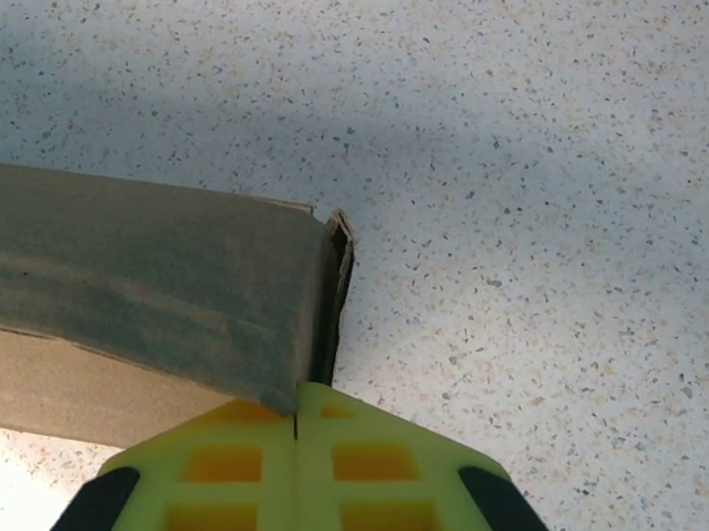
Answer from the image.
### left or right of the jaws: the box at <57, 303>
left

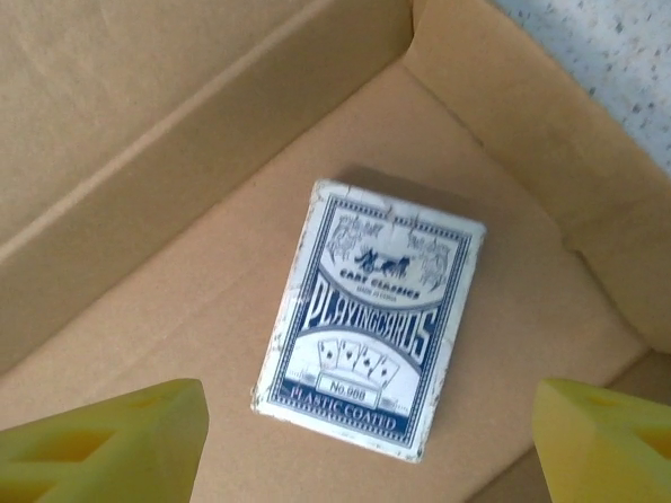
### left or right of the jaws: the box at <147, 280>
left

